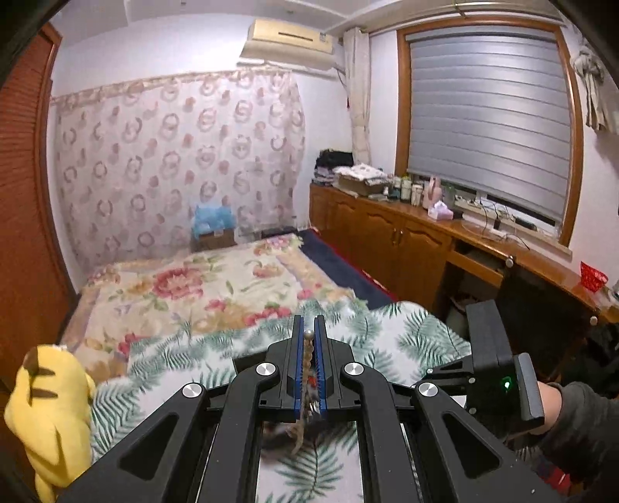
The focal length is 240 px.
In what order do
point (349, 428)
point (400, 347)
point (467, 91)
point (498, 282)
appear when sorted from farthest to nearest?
point (467, 91), point (498, 282), point (400, 347), point (349, 428)

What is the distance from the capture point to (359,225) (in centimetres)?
182.2

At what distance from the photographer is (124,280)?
961 mm

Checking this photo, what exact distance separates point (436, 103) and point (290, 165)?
1413mm

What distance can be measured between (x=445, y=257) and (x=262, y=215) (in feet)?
5.220

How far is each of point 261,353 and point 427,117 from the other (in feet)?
6.613

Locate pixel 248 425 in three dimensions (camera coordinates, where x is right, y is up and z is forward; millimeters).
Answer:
(-16, -43, 51)

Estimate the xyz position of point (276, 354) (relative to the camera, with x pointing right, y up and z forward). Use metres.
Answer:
(-0.013, -0.036, 0.090)

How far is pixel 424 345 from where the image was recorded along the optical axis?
39.3cm

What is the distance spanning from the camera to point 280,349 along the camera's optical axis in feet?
0.303

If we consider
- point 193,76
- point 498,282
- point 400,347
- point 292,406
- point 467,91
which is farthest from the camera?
point 193,76

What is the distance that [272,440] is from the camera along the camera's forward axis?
0.210 meters

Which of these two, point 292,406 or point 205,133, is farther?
point 205,133

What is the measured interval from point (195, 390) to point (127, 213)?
6.867 ft

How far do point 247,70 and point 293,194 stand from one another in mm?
1294

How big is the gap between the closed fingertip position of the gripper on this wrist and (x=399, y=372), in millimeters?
296

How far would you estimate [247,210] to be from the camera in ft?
6.781

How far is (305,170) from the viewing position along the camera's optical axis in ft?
7.226

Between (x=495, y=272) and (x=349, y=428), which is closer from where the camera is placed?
(x=349, y=428)

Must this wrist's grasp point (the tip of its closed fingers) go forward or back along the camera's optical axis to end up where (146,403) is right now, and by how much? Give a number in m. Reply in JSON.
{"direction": "forward", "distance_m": 0.118}

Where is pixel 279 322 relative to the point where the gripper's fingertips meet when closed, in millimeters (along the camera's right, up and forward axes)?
(-103, -169, 678)

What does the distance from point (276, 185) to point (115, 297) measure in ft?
5.431

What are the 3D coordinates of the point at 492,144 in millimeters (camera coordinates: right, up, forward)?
(1236, 806, 1098)

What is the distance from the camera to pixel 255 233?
218.0cm

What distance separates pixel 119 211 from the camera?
1450 mm

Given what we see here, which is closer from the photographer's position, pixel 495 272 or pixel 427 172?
pixel 495 272

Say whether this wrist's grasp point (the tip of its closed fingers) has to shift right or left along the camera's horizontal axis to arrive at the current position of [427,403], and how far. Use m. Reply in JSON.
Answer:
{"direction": "right", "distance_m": 0.036}
